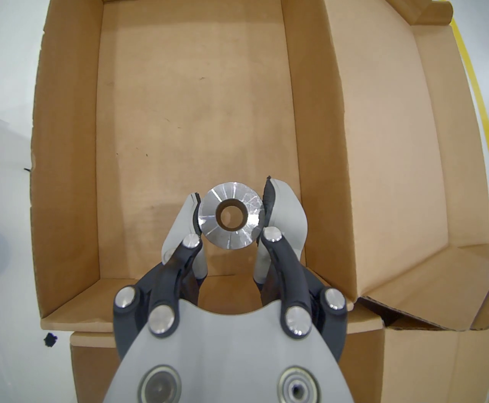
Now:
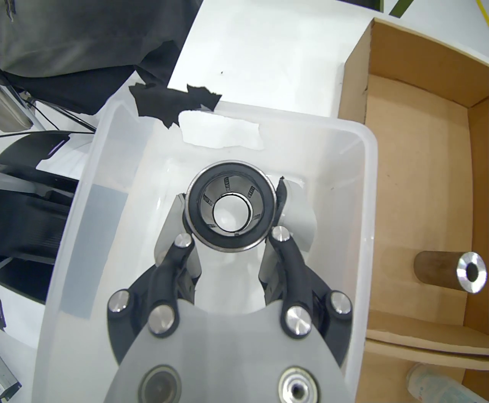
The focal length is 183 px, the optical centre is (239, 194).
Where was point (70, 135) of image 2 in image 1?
out of view
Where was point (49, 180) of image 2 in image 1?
out of view
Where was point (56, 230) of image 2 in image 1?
out of view
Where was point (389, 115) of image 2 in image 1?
[160, 42]
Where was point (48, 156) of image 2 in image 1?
out of view
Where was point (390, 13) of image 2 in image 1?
out of view
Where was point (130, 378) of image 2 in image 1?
on the gripper
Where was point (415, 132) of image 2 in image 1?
[199, 51]
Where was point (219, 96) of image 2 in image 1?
out of view
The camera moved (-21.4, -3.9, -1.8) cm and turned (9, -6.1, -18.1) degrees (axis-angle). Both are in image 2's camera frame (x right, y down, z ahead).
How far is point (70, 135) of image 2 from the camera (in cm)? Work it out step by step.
Same point in image 1: out of view, so can't triangulate
Depth ≈ 48.8 cm
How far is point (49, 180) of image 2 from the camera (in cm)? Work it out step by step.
Same point in image 1: out of view, so can't triangulate
Depth ≈ 48.6 cm
